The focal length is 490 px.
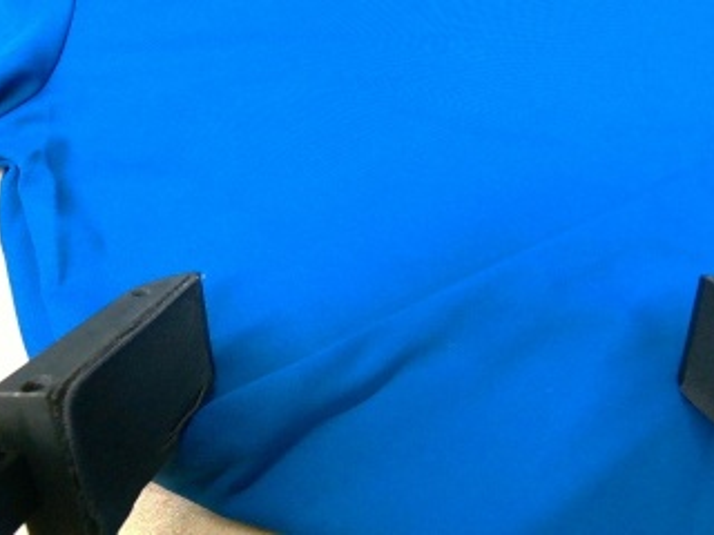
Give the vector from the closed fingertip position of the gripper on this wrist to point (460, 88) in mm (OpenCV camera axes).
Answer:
(6, -53, 9)

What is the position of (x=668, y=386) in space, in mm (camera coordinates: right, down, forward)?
(56, 22, 82)

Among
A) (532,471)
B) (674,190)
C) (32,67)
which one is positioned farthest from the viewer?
(32,67)

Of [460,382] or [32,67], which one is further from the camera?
[32,67]

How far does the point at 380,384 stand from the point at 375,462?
0.013 metres

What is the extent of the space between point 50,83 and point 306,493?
0.379 feet

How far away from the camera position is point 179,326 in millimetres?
77

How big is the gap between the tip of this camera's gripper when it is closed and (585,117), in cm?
5.8

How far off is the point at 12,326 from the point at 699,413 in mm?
133

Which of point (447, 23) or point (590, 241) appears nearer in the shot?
point (590, 241)

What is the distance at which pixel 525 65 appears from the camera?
124 millimetres

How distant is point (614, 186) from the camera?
0.341 ft

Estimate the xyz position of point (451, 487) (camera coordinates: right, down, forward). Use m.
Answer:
(0.016, 0.037, 0.079)

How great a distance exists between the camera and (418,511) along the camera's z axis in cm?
7.9

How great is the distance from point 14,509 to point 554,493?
0.072 metres

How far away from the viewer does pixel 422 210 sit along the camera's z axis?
0.105 m

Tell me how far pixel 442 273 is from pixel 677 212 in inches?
2.12

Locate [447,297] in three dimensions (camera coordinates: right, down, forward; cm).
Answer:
(1.7, 0.6, 9.2)

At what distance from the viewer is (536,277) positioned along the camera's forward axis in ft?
0.308

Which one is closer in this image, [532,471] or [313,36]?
[532,471]

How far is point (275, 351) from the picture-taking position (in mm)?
92

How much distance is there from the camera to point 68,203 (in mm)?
109

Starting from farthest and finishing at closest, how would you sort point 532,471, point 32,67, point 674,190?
point 32,67, point 674,190, point 532,471

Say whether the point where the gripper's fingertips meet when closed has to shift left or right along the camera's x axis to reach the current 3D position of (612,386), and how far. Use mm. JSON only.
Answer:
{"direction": "right", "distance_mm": 26}

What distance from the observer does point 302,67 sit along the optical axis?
0.125m

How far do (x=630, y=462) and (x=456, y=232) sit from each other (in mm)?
53

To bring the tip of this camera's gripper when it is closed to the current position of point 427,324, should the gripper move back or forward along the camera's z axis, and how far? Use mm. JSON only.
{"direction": "back", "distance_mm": 23}
